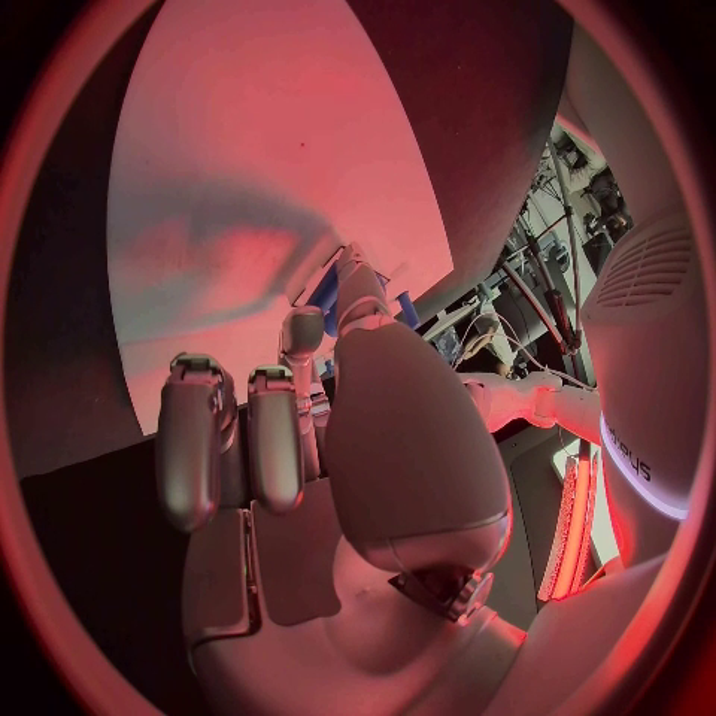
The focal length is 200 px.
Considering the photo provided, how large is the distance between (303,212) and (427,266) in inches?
7.89

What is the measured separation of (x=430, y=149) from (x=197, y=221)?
0.130 meters

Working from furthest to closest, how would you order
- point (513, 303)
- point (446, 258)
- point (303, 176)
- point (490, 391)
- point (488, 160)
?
1. point (513, 303)
2. point (490, 391)
3. point (446, 258)
4. point (488, 160)
5. point (303, 176)

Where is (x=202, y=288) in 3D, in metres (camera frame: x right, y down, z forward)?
(-0.088, -0.032, 0.096)

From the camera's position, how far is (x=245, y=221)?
8.0cm

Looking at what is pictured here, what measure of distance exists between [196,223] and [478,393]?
1.579 ft

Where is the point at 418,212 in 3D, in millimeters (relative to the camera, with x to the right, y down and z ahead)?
(53, -93, 141)

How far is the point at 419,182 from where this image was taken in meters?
0.114

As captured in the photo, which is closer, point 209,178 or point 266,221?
point 209,178

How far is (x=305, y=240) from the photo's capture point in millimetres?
113

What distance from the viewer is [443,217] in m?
0.164

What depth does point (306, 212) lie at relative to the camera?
9.6cm

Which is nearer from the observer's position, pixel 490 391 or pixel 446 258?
pixel 446 258

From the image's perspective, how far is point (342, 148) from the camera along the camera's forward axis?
0.241 feet

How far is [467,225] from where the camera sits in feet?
0.664

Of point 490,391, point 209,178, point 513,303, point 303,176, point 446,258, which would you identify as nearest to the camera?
point 209,178

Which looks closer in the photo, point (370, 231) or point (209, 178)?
point (209, 178)

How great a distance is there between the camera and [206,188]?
5.6 centimetres

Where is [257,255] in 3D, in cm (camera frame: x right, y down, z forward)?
(-5.5, -4.7, 10.3)

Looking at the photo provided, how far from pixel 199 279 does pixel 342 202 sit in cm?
8.8

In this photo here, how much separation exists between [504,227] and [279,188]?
1.200ft

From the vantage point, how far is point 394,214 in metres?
0.131

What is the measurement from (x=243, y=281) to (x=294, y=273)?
0.036m
